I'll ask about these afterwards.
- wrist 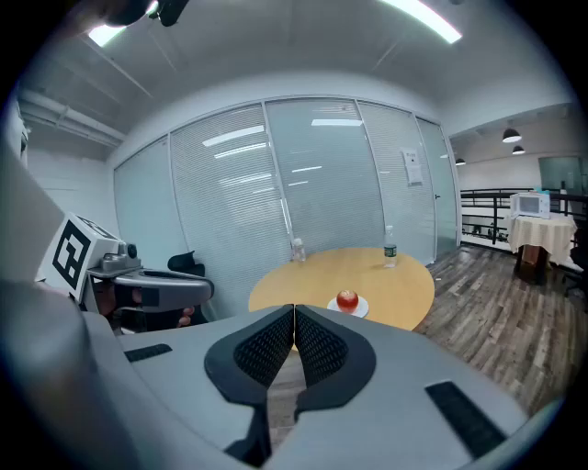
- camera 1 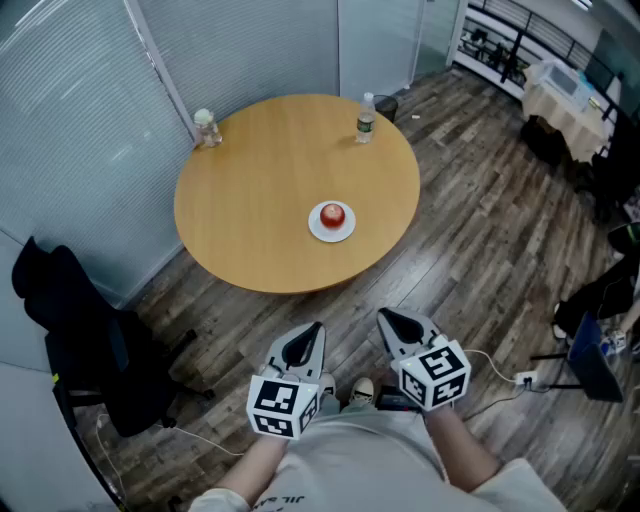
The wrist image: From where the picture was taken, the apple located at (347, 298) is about 16.8 in away.
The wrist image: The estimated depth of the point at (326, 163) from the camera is 49.1 in.
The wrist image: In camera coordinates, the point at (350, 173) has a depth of 50.8 in.
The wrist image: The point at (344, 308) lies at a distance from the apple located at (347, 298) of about 1.5 in.
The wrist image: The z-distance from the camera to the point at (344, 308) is 16.8 in.
